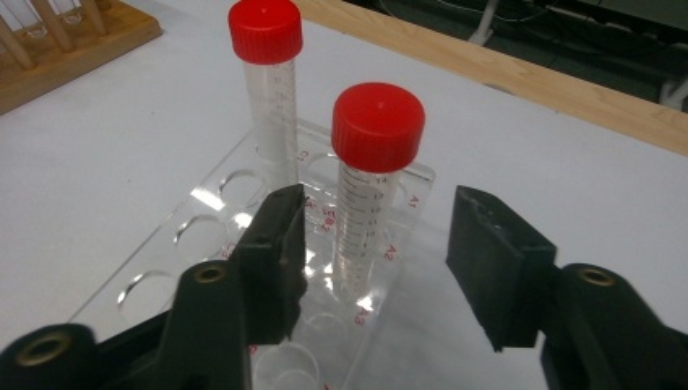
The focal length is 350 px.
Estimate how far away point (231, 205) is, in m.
0.13
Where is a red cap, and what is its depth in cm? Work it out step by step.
Pixel: (378, 121)
Edges: (332, 122), (421, 133)
Span in pixels = √((421 - 332)² + (133 - 122)²) = 90 px
Real span ≈ 2.0 cm
Distance = focal length · real span / span in pixels = 350 · 2.0 / 90 = 7.8 cm
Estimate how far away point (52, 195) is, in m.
0.21
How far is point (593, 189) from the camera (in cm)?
23.5
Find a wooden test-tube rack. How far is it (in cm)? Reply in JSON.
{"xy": [46, 60], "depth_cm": 26.0}
